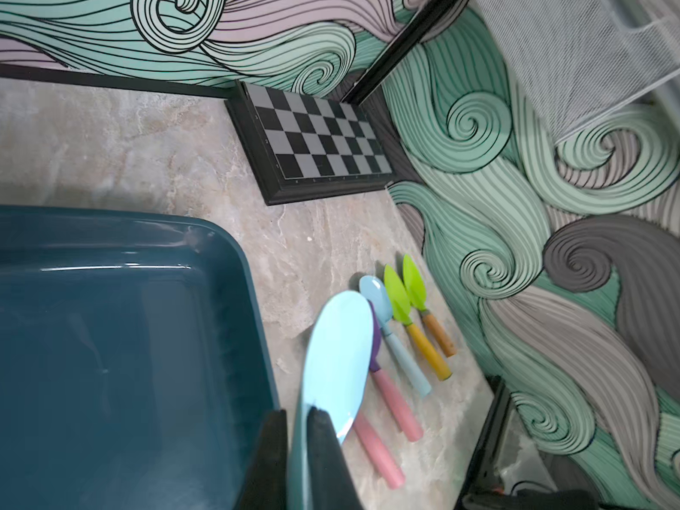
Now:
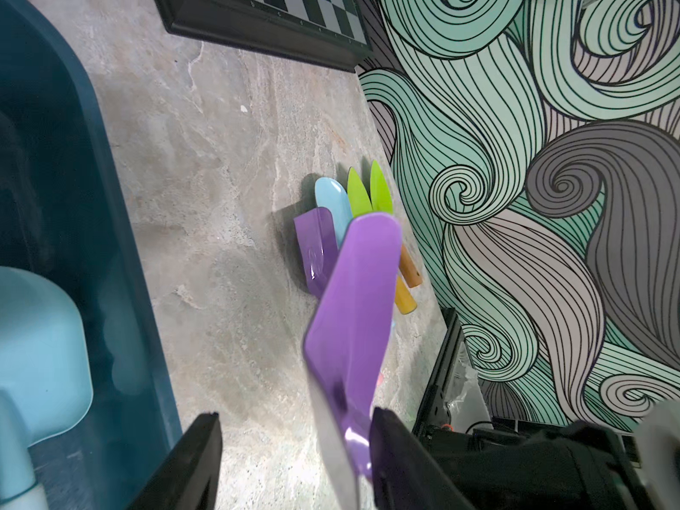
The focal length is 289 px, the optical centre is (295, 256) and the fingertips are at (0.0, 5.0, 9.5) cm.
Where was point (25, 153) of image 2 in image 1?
[208, 285]
